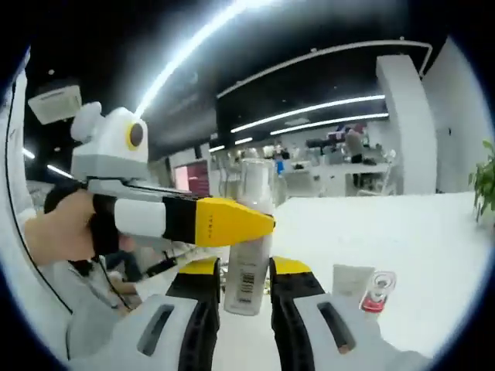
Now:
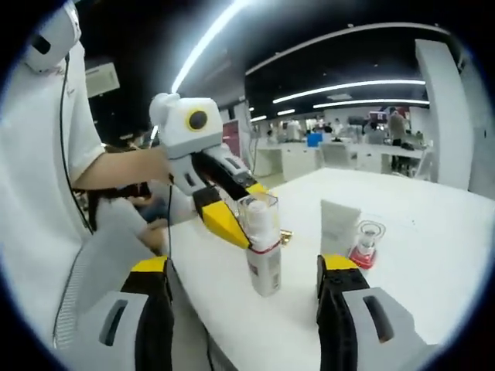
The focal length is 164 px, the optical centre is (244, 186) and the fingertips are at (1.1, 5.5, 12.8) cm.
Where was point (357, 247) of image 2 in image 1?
[369, 296]
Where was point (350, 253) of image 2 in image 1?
[362, 301]
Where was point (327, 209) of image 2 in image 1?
[340, 272]
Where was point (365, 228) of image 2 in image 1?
[378, 279]
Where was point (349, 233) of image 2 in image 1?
[363, 287]
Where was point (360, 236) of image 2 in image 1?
[373, 286]
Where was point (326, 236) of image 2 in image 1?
[340, 294]
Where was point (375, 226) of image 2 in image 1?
[387, 277]
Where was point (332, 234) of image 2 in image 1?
[346, 291]
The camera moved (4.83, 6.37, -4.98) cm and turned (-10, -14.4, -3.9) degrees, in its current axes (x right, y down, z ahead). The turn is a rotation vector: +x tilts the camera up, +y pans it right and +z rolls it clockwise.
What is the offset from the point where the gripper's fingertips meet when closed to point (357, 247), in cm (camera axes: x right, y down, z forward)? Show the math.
In image 1: (369, 296)
Lens distortion: too large to triangulate
Depth ≈ 16.4 cm
Right of the camera ≈ 14.6 cm
Down from the camera ≈ 7.9 cm
Offset = (right, down, depth) − fingertips = (14.6, 7.9, 16.4) − (1.1, 5.5, 12.8) = (13.5, 2.4, 3.6) cm
If I closed now, would that point be between the fingertips? no
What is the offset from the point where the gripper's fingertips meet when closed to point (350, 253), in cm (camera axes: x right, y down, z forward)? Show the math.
In image 1: (362, 301)
Lens distortion: too large to triangulate
Depth ≈ 17.1 cm
Right of the camera ≈ 14.0 cm
Down from the camera ≈ 8.9 cm
Offset = (right, down, depth) − fingertips = (14.0, 8.9, 17.1) − (1.1, 5.5, 12.8) = (12.9, 3.4, 4.3) cm
If I closed now, would that point be between the fingertips? no
